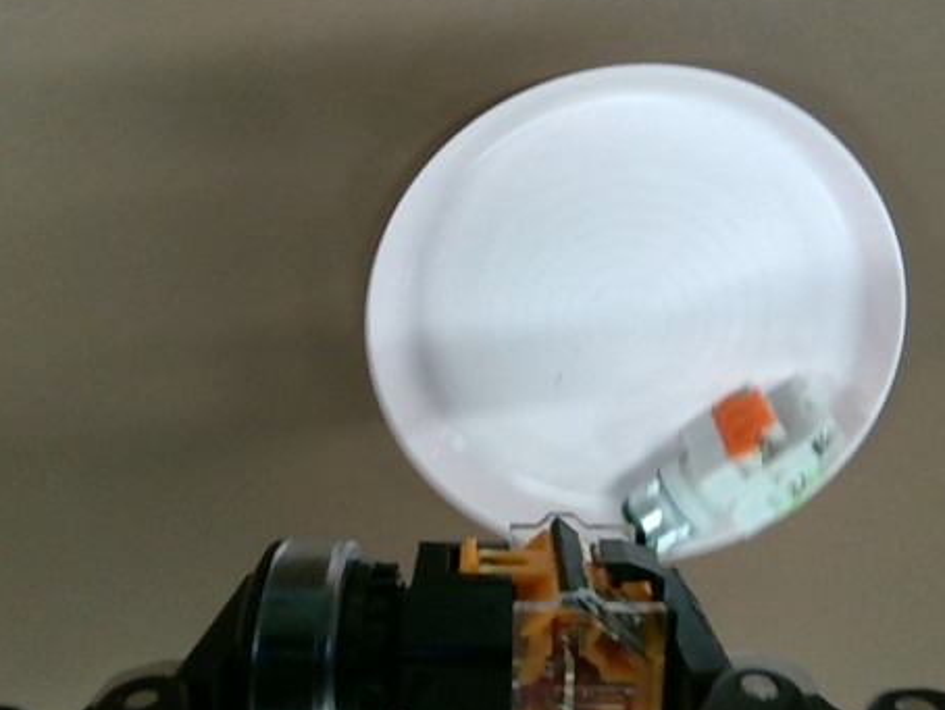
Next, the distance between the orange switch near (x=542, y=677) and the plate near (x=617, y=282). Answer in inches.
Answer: roughly 7in
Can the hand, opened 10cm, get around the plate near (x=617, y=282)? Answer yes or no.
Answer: no
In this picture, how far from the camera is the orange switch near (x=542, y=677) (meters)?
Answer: roughly 0.13m
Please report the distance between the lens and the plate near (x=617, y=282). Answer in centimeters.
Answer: roughly 29cm
